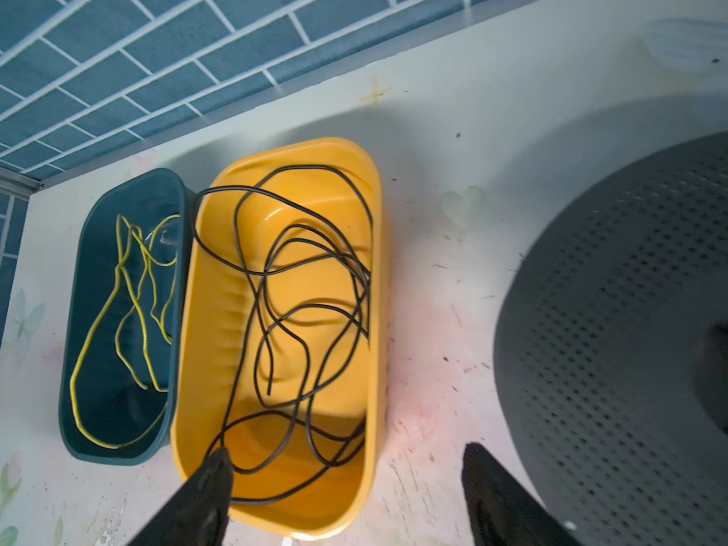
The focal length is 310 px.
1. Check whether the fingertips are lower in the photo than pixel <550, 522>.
No.
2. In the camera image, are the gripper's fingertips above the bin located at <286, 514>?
Yes.
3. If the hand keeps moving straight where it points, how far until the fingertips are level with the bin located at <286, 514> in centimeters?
5.2 cm.
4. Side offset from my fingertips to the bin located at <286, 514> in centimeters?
Left 3.5 cm.
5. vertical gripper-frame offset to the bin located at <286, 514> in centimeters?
Down 12.2 cm.
